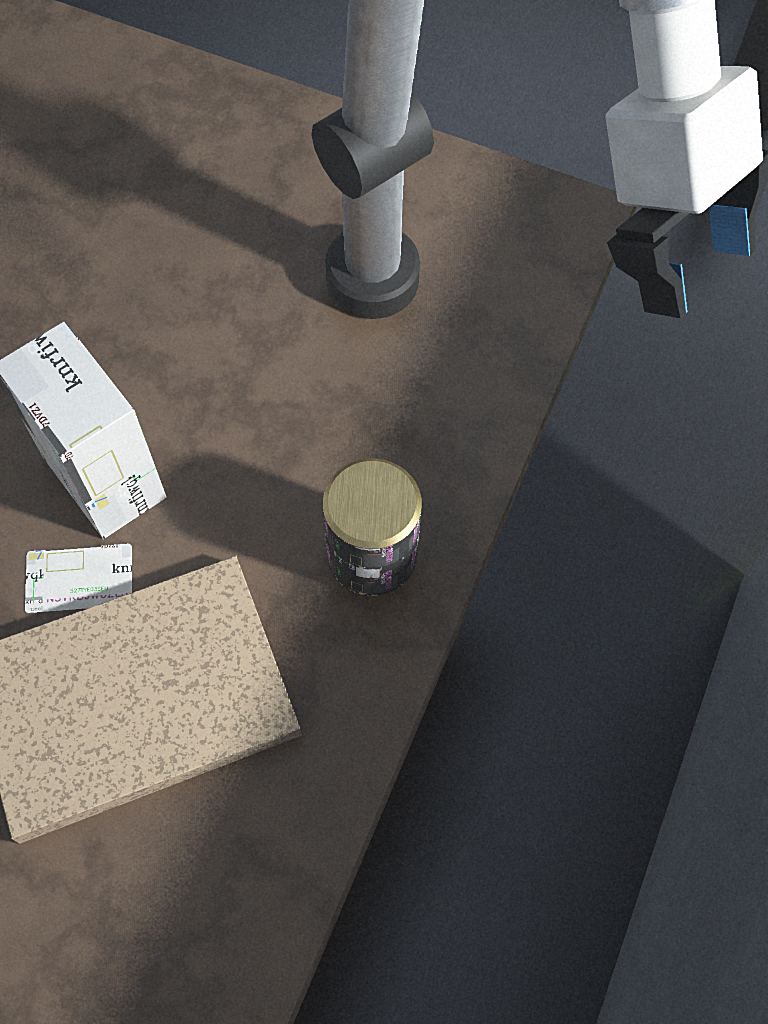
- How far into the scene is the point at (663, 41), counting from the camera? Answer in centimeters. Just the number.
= 60.3
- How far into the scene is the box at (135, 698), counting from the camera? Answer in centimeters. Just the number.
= 93.9
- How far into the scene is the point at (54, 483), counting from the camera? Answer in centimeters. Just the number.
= 103.8
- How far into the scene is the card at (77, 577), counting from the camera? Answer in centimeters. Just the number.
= 100.3
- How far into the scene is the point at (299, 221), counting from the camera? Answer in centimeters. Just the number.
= 114.9
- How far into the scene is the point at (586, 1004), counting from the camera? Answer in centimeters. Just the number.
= 154.8
